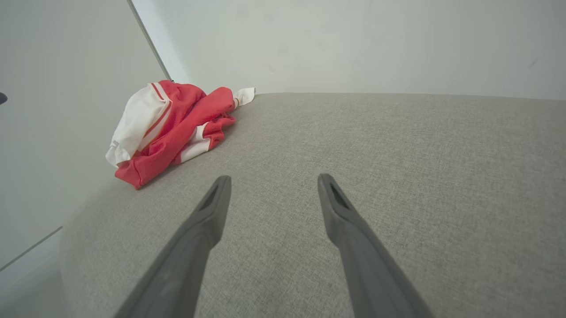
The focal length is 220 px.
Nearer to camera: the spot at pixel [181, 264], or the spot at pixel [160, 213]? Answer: spot at pixel [181, 264]
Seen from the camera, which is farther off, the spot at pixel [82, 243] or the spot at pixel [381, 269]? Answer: spot at pixel [82, 243]
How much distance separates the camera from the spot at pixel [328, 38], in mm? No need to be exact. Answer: 519
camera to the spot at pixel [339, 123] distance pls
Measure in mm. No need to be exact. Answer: 268
